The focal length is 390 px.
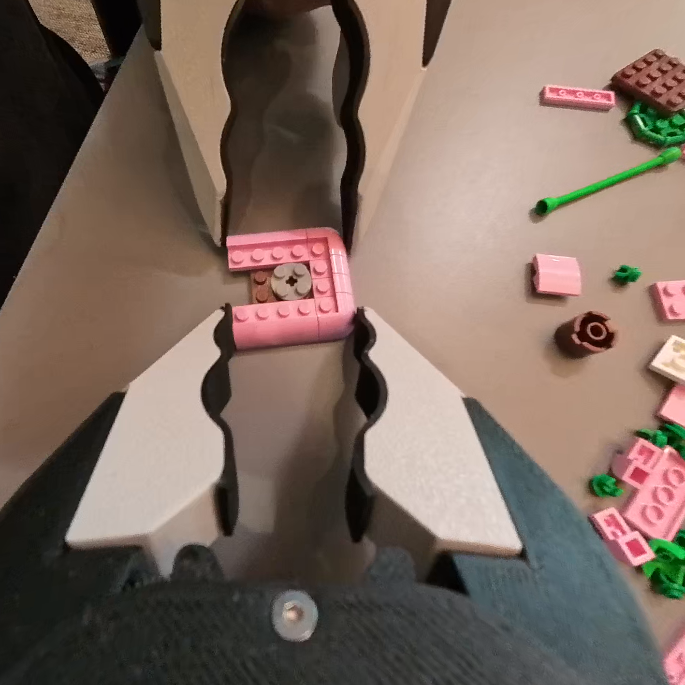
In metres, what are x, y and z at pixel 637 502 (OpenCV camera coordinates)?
(0.102, 0.056, 0.152)

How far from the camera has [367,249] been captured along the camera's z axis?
0.17m

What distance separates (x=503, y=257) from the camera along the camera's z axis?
17.5 cm

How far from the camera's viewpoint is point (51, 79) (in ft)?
0.56

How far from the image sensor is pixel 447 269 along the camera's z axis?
0.557 feet

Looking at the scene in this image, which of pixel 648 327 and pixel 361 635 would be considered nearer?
pixel 361 635

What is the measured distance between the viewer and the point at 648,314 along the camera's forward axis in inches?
6.91

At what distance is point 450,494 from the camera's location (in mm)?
72

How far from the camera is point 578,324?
0.16 m

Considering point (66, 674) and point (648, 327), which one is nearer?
point (66, 674)

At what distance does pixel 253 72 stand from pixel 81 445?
18.9cm

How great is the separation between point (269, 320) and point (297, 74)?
12.8cm

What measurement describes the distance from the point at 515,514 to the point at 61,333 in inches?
6.32

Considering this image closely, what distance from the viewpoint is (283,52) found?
0.19m

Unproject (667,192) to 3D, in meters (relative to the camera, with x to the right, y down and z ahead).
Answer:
(0.141, -0.067, 0.194)

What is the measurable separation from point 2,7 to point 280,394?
0.20m

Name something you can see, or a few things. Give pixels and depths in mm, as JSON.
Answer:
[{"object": "brown plate", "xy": [660, 83], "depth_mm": 202}]
